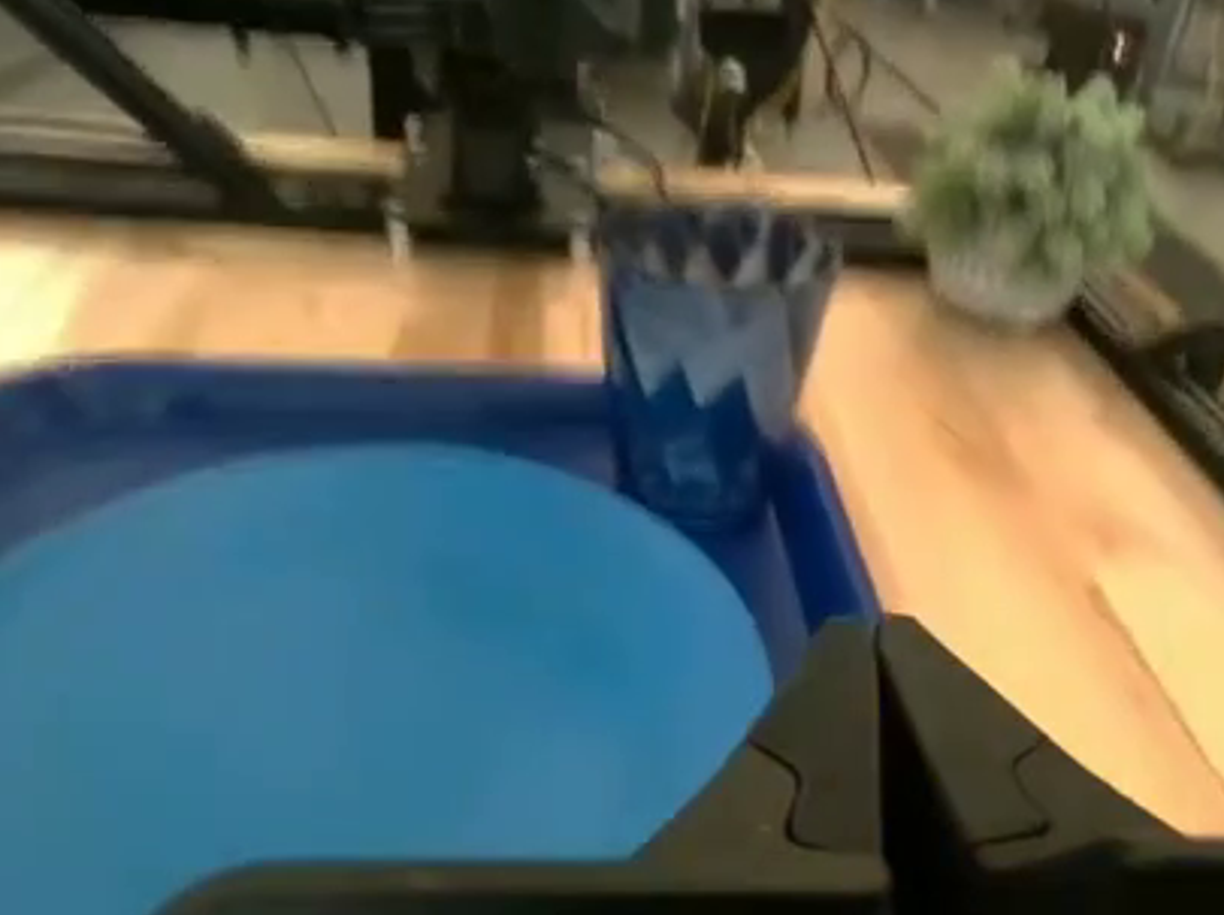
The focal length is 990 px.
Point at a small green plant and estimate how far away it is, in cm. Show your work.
Location: (1032, 185)
Opposite edges: (924, 161), (1145, 190)
Apparent size = sqrt((1145 - 924)**2 + (190 - 161)**2) = 223 px
Real size ~ 12.1 cm
Distance from the camera = focal length * real size / apparent size = 990 * 12.1 / 223 = 53.7 cm
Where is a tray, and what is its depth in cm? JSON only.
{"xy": [10, 457], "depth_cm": 38.0}
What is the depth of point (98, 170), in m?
0.581
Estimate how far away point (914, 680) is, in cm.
8.8
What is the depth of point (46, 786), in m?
0.263
